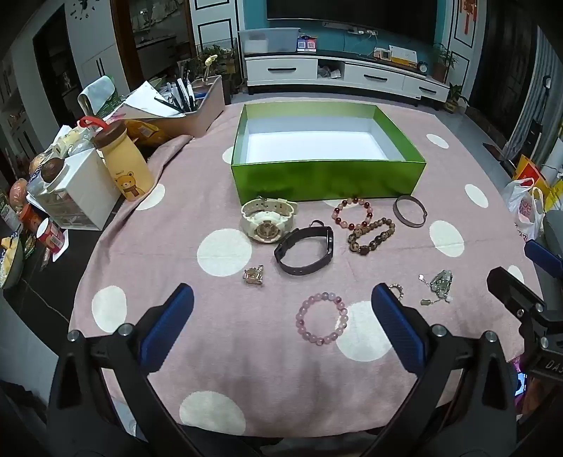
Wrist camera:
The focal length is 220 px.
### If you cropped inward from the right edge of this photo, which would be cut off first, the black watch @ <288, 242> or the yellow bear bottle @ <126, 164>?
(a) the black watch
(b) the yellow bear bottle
(a)

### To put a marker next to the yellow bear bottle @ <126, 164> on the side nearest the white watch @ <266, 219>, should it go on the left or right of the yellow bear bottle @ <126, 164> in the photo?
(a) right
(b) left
(a)

